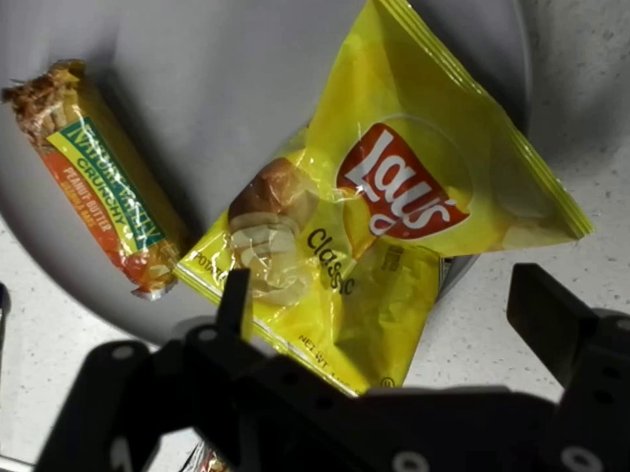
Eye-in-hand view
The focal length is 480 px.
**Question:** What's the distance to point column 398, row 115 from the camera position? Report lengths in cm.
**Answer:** 19

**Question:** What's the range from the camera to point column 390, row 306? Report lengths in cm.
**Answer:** 22

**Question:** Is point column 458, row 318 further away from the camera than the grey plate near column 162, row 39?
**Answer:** yes

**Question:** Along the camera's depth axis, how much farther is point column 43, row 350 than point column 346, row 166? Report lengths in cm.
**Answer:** 10

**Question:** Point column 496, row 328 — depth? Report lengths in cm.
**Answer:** 28

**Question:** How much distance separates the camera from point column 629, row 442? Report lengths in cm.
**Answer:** 7

